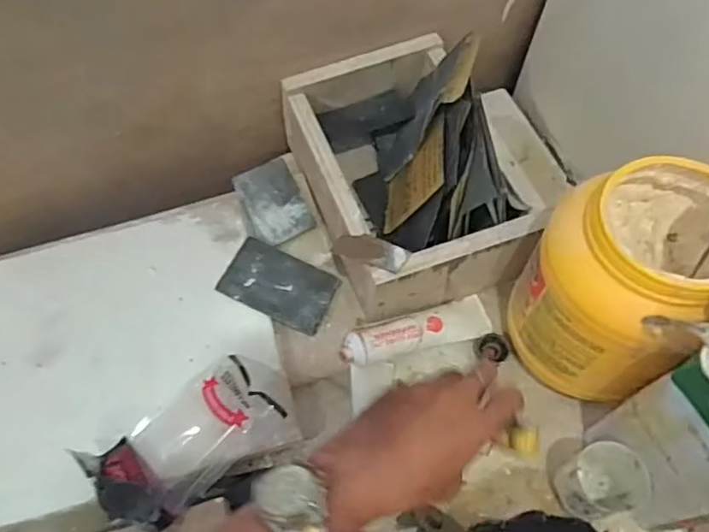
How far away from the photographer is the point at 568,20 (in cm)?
72.2

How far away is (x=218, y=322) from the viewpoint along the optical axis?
62.2cm

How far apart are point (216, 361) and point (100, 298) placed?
152 millimetres

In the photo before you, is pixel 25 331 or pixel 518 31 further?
pixel 518 31

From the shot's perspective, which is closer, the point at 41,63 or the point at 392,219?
the point at 41,63

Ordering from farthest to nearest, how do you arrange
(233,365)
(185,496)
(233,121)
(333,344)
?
(233,121) > (333,344) > (233,365) > (185,496)

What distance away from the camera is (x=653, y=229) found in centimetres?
54.2

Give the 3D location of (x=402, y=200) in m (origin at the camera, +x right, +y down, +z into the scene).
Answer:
(0.052, -0.072, 0.665)

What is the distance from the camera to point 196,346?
0.615 m

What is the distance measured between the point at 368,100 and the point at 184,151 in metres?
0.244

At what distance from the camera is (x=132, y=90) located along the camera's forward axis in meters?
0.617

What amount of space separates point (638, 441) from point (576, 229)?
0.183m

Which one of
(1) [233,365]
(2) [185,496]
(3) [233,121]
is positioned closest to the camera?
(2) [185,496]

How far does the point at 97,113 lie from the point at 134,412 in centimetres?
32.2

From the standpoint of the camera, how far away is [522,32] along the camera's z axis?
79.1 centimetres

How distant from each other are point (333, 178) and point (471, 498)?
347 mm

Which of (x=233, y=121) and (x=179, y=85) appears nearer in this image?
(x=179, y=85)

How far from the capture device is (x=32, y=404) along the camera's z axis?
0.598 metres

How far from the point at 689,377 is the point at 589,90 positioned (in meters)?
0.421

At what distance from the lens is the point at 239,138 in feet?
2.525

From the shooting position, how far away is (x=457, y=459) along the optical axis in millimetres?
418

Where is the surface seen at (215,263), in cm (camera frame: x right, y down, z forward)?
(-15.6, -0.3, 65.8)

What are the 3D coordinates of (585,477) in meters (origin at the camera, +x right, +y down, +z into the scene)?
(0.218, 0.201, 0.587)
